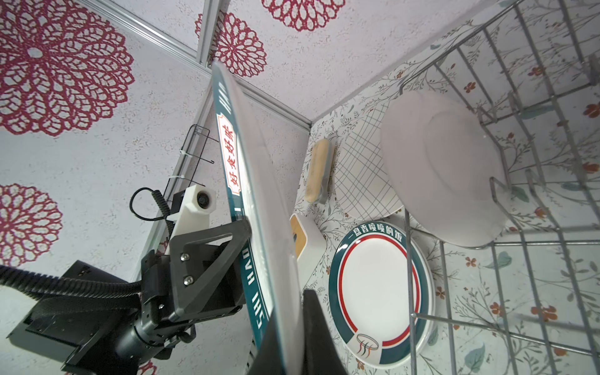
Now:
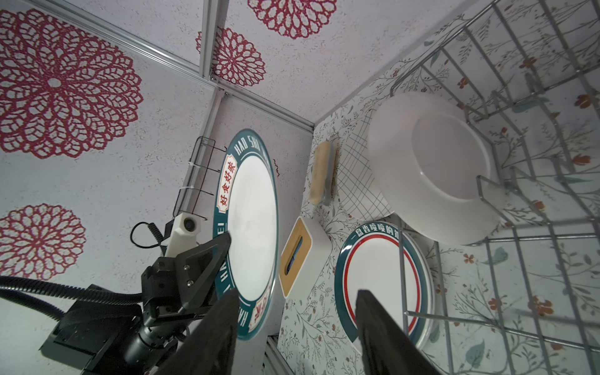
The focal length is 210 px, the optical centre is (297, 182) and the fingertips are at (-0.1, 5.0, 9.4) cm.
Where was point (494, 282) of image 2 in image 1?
[499, 286]
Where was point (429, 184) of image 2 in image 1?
[442, 183]
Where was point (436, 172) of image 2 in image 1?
[448, 171]
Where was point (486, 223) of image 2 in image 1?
[493, 227]
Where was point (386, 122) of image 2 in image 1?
[398, 119]
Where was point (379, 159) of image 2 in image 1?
[392, 154]
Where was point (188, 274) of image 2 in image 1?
[186, 267]
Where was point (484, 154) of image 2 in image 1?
[495, 157]
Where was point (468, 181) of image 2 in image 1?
[480, 182]
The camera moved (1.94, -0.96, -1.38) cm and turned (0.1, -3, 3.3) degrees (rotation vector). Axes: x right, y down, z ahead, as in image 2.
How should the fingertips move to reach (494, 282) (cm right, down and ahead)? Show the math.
Match in image 1: (499, 286)
Lens distortion: small
Corrected for the turn = (499, 286) rotated by (-0.1, 3, -3.3) degrees = (528, 279)
Disparity in x = 528 - 494 = 34 px
Pixels from centre = 528 - 297 = 231 px
Depth = (focal length × move right - pixels from centre × move ahead) / disparity = (210 × 1.94 - 231 × (-1.38)) / 34 = (407.4 - (-318.78)) / 34 = 726.18 / 34 = 21.4 cm
Right of the camera ≈ 20.2 cm
Down from the camera ≈ 9.6 cm
Offset = (right, down, depth) - fingertips = (20.2, 9.6, 21.4) - (-0.1, 5.0, 9.4) = (20.3, 4.6, 12.0) cm
Between the fingers? no
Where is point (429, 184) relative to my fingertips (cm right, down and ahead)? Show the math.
Match in image 1: (442, 183)
Lens distortion: small
Corrected for the turn = (442, 183) rotated by (-0.1, 3, -3.3) degrees = (459, 174)
Disparity in x = 459 - 429 = 30 px
Pixels from centre = 459 - 297 = 162 px
Depth = (focal length × move right - pixels from centre × move ahead) / disparity = (210 × 1.94 - 162 × (-1.38)) / 30 = (407.4 - (-223.56)) / 30 = 630.96 / 30 = 21.0 cm
Right of the camera = (x - centre x) × depth / focal length = (429 - 297) × 21.0 / 210 = 13.2 cm
Down from the camera = (y - centre y) × depth / focal length = (184 - 182) × 21.0 / 210 = 0.2 cm
Offset = (right, down, depth) - fingertips = (13.2, 0.2, 21.0) - (-0.1, 5.0, 9.4) = (13.3, -4.8, 11.6) cm
Between the fingers? no
